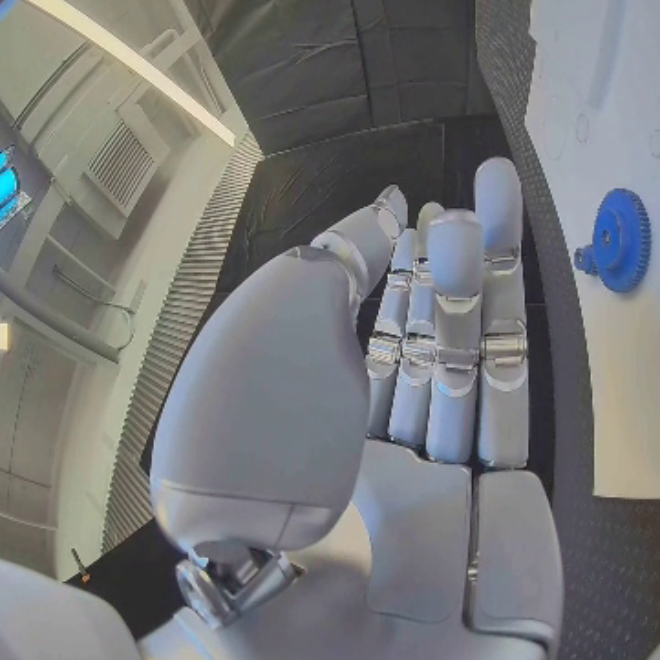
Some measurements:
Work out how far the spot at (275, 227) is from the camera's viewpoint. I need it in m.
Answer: 1.048 m
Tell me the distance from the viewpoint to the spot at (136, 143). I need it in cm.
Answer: 132.4 cm
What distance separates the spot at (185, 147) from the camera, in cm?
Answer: 191.3 cm
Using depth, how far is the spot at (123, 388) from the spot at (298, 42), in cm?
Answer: 168.8 cm
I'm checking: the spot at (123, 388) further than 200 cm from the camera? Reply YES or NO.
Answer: NO
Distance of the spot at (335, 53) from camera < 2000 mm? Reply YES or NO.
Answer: YES
